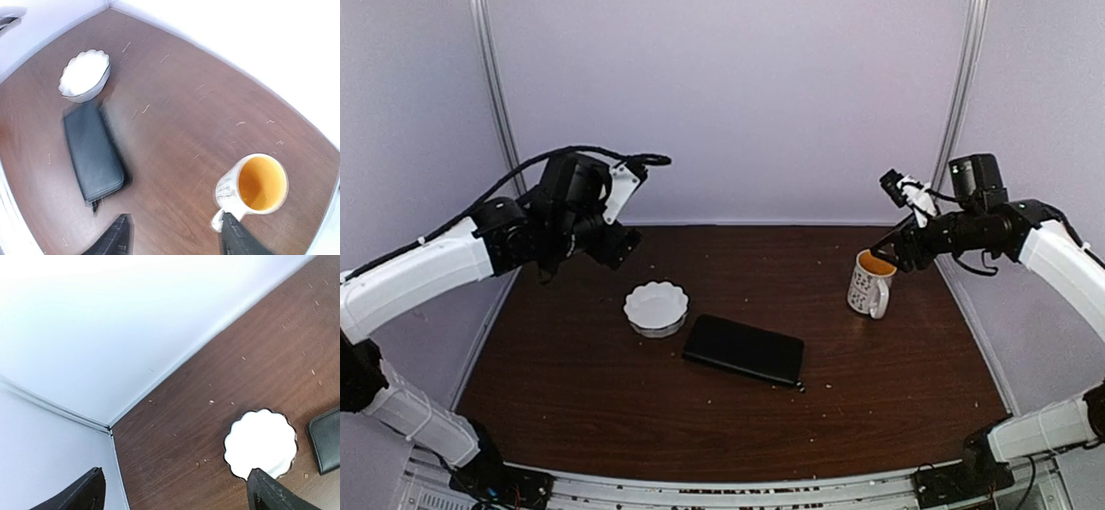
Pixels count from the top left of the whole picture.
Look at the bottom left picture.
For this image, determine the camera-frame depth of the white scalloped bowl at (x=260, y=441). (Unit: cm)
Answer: 28.8
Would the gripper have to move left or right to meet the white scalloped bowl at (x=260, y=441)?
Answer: right
